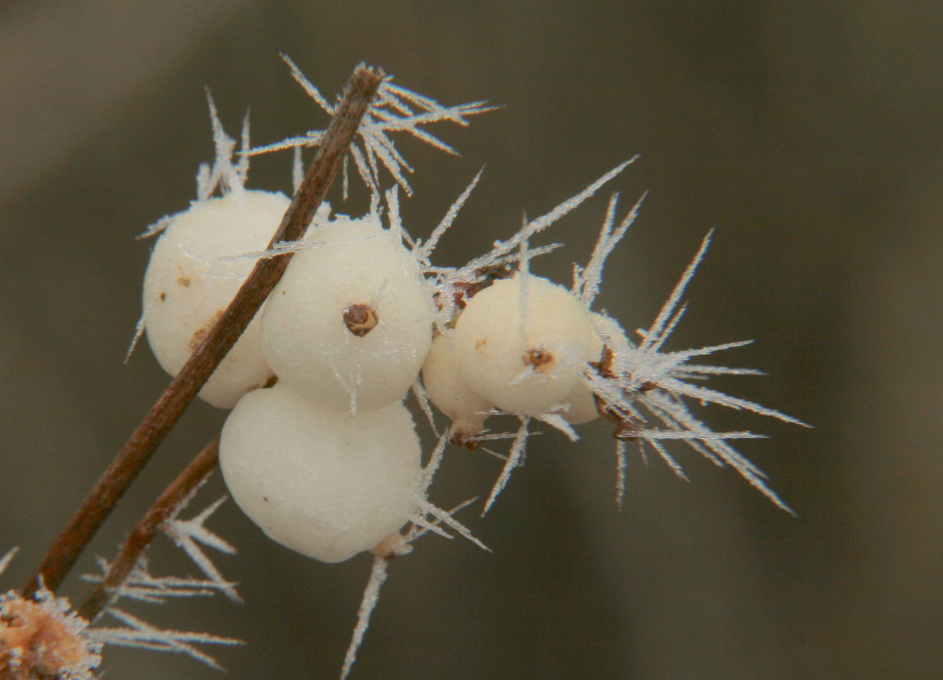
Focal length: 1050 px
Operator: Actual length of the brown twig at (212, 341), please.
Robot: approx. 0.037m
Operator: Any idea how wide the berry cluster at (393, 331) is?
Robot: approx. 0.041m
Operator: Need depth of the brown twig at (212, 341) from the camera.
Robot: approx. 0.063m
